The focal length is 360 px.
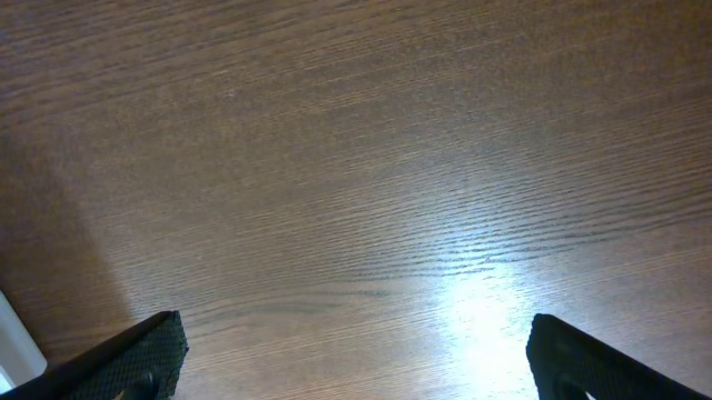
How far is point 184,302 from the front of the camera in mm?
253

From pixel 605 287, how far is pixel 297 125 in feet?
0.834

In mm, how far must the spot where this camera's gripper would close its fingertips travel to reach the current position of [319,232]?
147

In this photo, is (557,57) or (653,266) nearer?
(557,57)

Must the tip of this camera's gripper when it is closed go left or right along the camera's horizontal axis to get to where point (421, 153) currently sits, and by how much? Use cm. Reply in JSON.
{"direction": "right", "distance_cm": 4.3}

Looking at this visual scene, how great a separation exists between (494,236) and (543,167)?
0.181 ft

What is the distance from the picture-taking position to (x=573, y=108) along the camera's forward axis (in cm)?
22.0

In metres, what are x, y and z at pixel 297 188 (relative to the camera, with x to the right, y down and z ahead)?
(-0.035, -0.006, 0.228)

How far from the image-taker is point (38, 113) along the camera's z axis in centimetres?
20.5

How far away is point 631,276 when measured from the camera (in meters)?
0.266

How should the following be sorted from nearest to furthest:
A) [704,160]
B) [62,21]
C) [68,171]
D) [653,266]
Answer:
1. [62,21]
2. [68,171]
3. [704,160]
4. [653,266]

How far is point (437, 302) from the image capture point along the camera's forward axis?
26.4 centimetres

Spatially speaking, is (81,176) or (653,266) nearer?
(81,176)

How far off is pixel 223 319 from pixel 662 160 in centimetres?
31.9

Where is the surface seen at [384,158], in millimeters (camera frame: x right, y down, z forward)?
(20, -25, 224)

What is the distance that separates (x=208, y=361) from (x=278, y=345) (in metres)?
0.056

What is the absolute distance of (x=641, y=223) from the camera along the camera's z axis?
9.88 inches

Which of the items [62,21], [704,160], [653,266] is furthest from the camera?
[653,266]

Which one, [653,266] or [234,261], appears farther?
[653,266]

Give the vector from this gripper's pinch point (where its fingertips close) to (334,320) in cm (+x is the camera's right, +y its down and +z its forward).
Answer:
(-1.3, 5.5, 17.0)

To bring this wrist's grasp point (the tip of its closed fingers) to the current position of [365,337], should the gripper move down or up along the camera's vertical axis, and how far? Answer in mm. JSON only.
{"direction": "down", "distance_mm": 70}

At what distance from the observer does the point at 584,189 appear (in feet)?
0.785

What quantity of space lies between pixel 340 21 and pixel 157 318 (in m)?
0.172

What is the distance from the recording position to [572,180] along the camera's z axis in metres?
0.237

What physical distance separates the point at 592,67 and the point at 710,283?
0.664 feet

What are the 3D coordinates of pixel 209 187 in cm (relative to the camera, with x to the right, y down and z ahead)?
(-8.9, -0.7, 22.5)

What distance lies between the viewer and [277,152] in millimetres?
220
